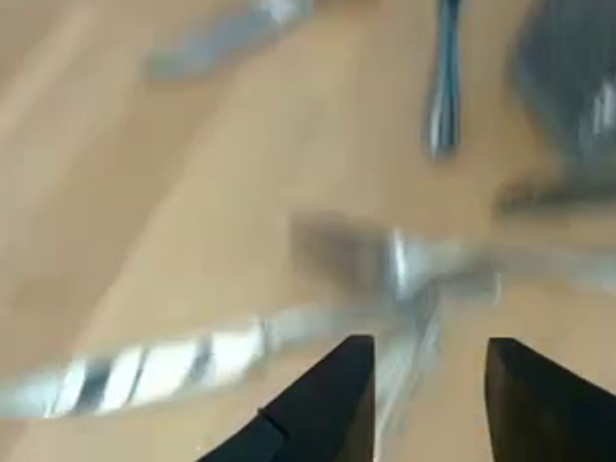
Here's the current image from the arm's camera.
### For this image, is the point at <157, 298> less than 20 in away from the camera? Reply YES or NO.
YES

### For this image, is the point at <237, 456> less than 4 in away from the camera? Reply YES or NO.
YES

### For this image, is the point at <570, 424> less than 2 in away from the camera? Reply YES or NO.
NO

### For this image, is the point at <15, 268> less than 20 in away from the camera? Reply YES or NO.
YES

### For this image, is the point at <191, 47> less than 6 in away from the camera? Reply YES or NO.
NO

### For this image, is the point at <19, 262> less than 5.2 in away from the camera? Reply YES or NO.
NO

